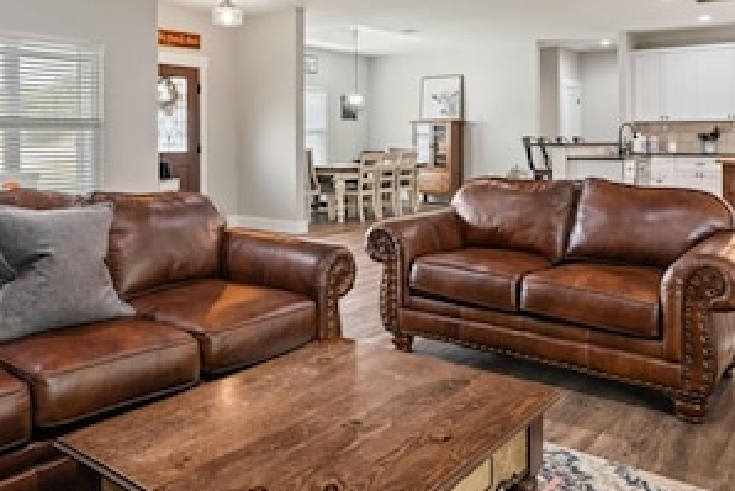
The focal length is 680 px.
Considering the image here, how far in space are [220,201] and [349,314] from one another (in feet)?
12.1

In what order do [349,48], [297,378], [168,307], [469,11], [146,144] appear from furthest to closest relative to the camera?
1. [349,48]
2. [469,11]
3. [146,144]
4. [168,307]
5. [297,378]

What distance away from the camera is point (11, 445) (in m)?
1.96

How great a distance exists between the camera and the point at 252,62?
7.50 m

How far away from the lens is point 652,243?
141 inches

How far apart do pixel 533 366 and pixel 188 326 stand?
6.33ft

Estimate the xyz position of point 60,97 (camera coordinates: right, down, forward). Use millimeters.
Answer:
(-2495, -1199, 5171)

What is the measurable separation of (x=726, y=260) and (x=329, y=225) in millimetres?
6339

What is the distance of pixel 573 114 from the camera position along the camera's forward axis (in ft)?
39.6

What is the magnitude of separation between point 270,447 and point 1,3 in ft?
14.7

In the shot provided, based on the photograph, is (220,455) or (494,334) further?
(494,334)

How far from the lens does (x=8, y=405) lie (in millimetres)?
1938

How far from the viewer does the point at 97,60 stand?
5.35m

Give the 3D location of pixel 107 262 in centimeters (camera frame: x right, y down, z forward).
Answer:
(-112, 7, 284)

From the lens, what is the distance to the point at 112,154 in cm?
561

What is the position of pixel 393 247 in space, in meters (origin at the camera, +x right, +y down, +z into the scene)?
(0.13, -0.01, 3.77)

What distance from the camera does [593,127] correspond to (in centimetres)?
1255

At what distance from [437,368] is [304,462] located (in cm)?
74

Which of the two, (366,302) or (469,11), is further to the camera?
(469,11)

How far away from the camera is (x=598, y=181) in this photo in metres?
3.94

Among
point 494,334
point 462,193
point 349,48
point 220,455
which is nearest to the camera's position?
point 220,455

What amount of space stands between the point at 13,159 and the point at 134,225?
2.65 meters

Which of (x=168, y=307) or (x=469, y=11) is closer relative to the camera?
(x=168, y=307)
